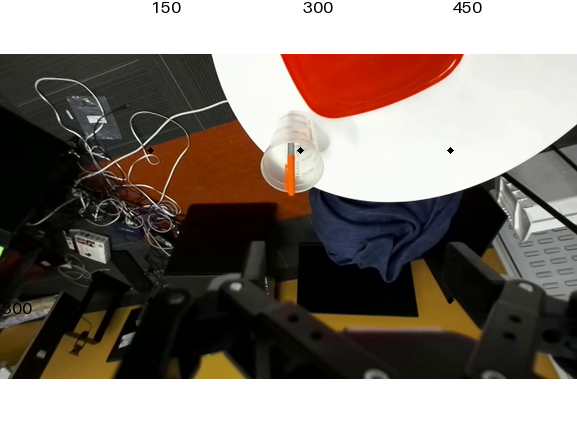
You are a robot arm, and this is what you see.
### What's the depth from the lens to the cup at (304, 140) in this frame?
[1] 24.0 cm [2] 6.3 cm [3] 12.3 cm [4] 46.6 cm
[4] 46.6 cm

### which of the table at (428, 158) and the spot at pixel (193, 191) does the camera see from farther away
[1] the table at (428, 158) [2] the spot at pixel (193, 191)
[2] the spot at pixel (193, 191)

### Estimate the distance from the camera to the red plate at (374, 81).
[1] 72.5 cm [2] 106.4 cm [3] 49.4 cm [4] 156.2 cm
[3] 49.4 cm

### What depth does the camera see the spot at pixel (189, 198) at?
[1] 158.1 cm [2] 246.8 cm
[1] 158.1 cm

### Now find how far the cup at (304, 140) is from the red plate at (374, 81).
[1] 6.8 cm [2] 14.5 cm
[2] 14.5 cm

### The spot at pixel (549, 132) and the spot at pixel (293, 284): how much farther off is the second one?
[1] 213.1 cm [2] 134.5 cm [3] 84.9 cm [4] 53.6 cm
[2] 134.5 cm

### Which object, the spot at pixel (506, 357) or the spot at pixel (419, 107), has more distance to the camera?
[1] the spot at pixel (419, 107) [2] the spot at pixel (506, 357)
[1] the spot at pixel (419, 107)

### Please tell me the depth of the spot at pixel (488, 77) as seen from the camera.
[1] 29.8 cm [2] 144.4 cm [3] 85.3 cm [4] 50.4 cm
[4] 50.4 cm

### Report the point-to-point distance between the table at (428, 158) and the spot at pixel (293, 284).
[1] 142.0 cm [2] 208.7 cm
[1] 142.0 cm

